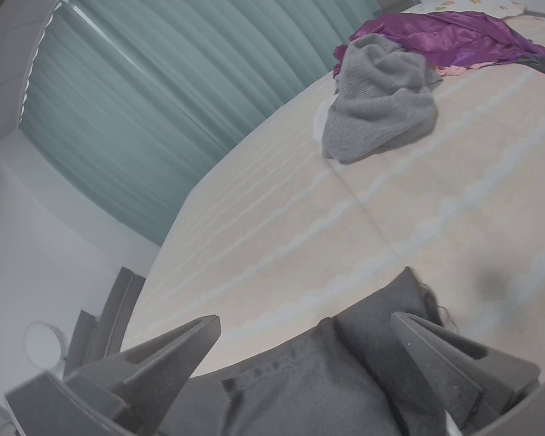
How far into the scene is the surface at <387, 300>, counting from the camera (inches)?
3.9 inches
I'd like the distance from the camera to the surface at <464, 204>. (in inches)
3.8 inches
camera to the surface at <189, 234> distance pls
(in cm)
61.1 centimeters
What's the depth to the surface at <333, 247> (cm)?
17.1 centimeters
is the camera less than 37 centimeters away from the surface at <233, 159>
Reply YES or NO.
NO
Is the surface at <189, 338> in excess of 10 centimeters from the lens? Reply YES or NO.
NO
